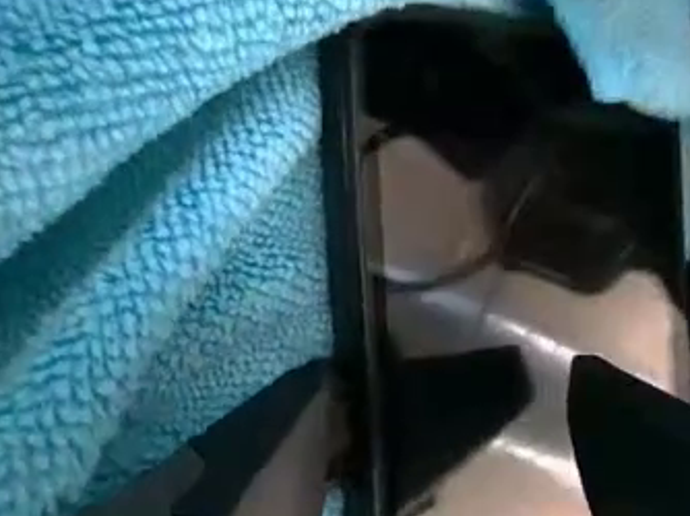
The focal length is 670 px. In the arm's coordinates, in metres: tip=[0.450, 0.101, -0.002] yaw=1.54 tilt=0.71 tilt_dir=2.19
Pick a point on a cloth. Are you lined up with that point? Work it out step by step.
Cloth: at (36, 271)
Spot straight below the gripper: (466, 391)
Gap right in the picture ≈ -0.063 m
Gap up in the picture ≈ 0.017 m
Picture right, in the arm's axes = (cos(yaw), sin(yaw)) = (cos(1.54), sin(1.54)) = (0.031, 1.000)
Picture up, in the arm's axes = (-sin(yaw), cos(yaw)) = (-1.000, 0.031)
Move = gap right × picture right + gap up × picture up = -0.063 × (0.031, 1.000) + 0.017 × (-1.000, 0.031) = (-0.019, -0.062) m
Target = tip + move = (0.450, 0.101) + (-0.019, -0.062) = (0.431, 0.039) m
Distance to move = √((-0.019)² + (-0.062)²) = 0.065 m
Lined up (within 0.02 m)? 0.065 ≥ 0.02, so no
